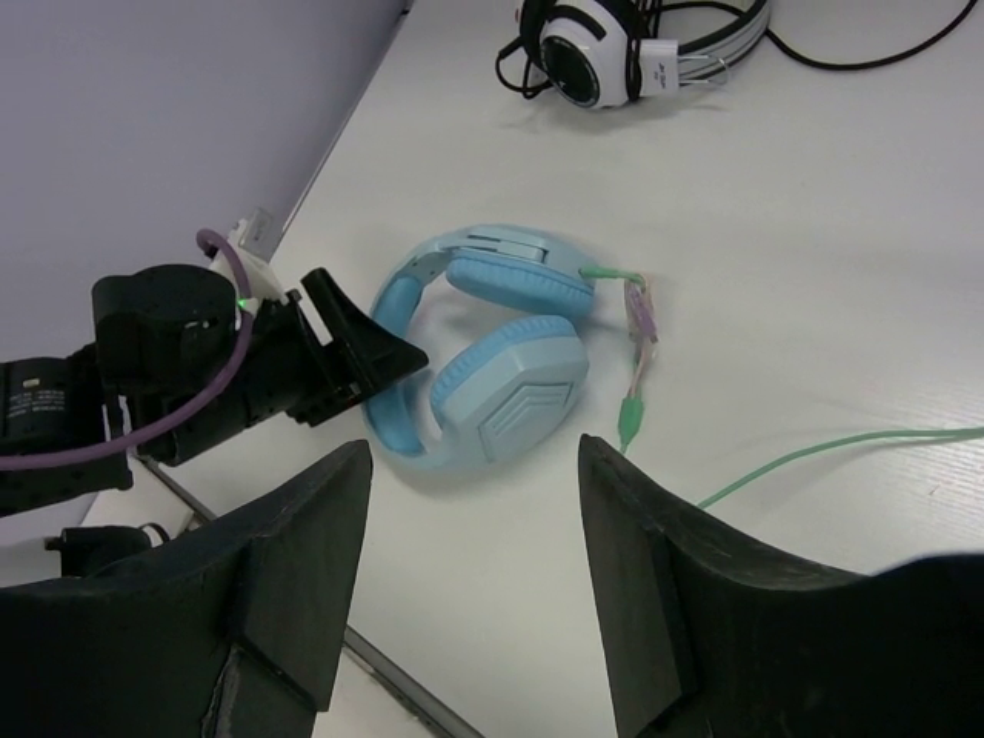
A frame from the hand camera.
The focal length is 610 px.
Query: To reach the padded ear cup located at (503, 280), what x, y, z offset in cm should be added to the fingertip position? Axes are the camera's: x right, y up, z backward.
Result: (1.1, 8.1, -25.9)
